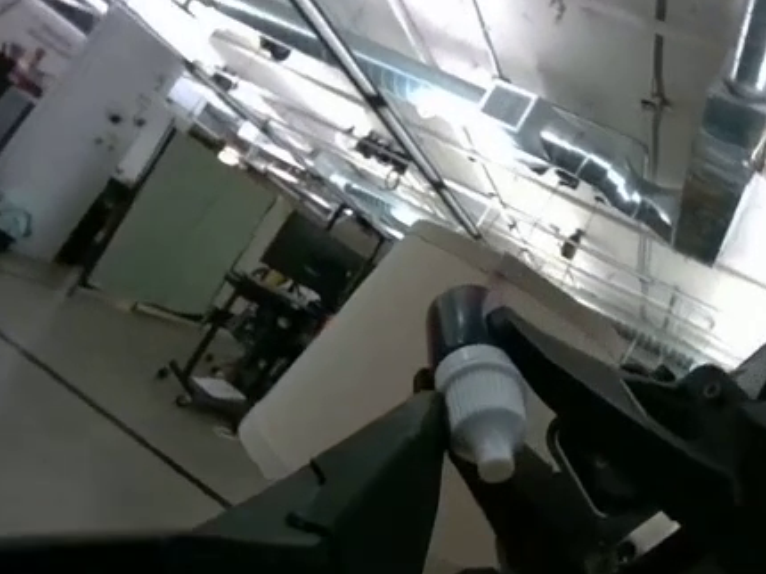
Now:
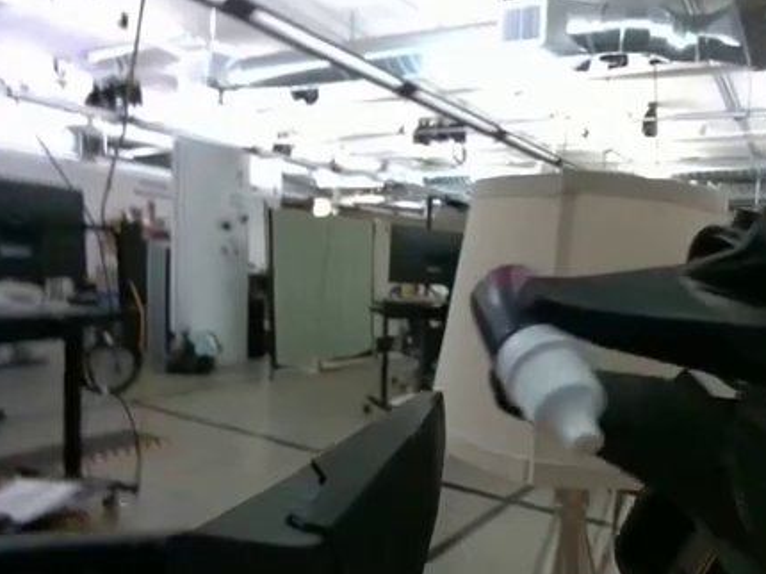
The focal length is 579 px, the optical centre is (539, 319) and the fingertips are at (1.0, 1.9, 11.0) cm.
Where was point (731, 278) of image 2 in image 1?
[654, 404]
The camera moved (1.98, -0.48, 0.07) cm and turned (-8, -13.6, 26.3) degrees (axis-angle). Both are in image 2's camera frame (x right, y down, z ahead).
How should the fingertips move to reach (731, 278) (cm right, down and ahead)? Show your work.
Same point in image 1: (654, 404)
Lens distortion: small
Without the rotation = (654, 404) rotated by (8, 13.6, -26.3) degrees = (811, 231)
Disparity in x = 811 - 731 = 80 px
Pixels from centre = 811 - 539 = 272 px
Depth = (focal length × move right - pixels from centre × move ahead) / disparity = (579 × 1.98 - 272 × 0.07) / 80 = (1146.42 - 19.04) / 80 = 1127.38 / 80 = 14.1 cm
Right of the camera = (x - centre x) × depth / focal length = (731 - 539) × 14.1 / 579 = 4.7 cm
Down from the camera = (y - centre y) × depth / focal length = (278 - 319) × 14.1 / 579 = -1.0 cm
Offset = (right, down, depth) - fingertips = (4.7, -1.0, 14.1) - (1.0, 1.9, 11.0) = (3.7, -2.9, 3.1) cm
Between the fingers? no
